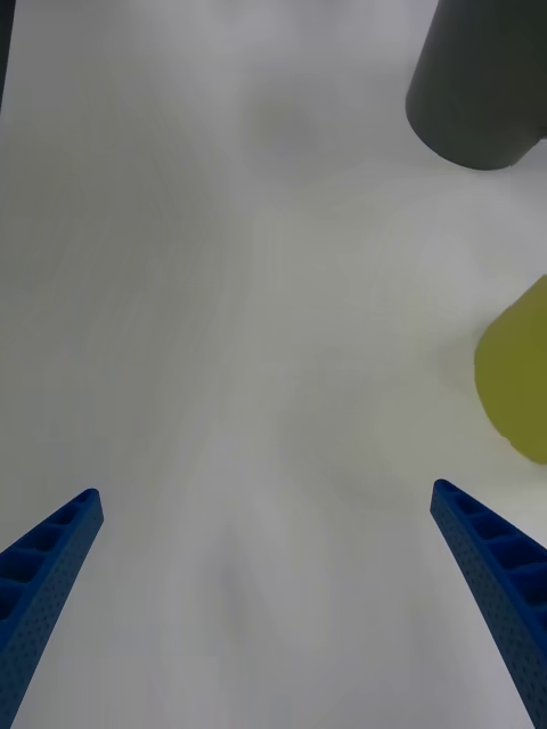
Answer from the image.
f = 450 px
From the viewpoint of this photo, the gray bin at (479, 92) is 42.4 cm away.
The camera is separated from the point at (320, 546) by 34.2 cm.
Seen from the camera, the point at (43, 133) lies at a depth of 44.3 cm.
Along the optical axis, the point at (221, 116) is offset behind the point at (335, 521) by 13.0 cm.
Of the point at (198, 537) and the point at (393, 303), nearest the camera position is the point at (198, 537).
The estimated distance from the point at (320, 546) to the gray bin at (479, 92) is 44.0 cm.
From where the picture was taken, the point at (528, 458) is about 38.6 cm away.
